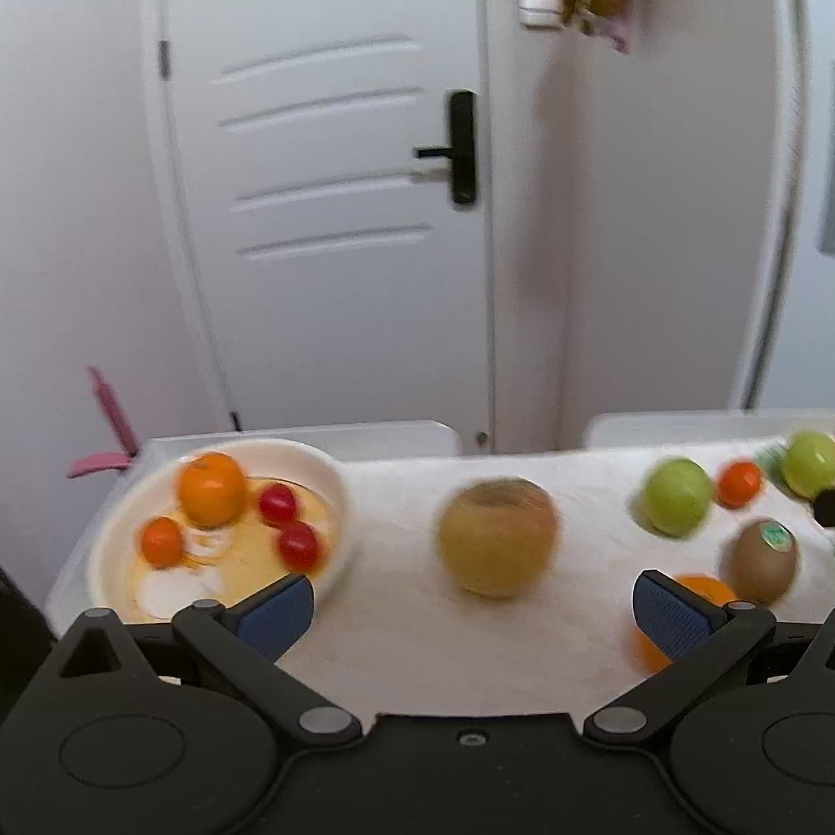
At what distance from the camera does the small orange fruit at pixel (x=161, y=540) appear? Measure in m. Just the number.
0.295
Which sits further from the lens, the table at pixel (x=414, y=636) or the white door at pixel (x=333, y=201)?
white door
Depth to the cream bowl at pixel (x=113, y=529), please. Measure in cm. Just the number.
30.0
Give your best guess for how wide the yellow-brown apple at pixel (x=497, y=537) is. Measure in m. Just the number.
0.070
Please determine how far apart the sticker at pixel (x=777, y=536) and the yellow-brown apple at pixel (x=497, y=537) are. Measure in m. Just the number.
0.184
